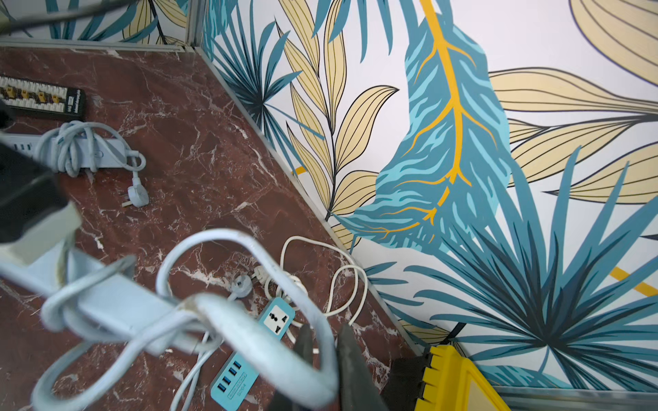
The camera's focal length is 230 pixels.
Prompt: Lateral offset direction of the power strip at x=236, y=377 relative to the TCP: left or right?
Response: left

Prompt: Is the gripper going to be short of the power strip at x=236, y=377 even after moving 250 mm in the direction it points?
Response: no

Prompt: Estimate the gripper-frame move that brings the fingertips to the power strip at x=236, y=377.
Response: left 135 mm, down 295 mm, forward 141 mm

